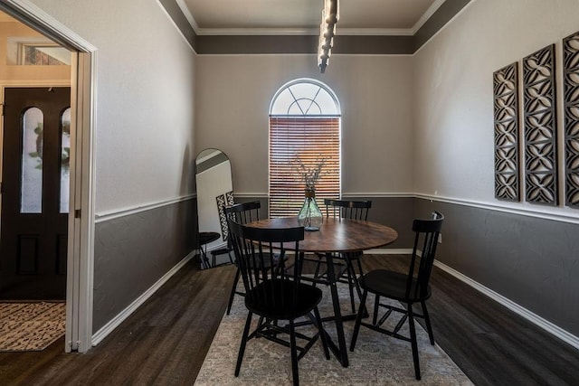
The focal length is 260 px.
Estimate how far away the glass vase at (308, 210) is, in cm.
224.8
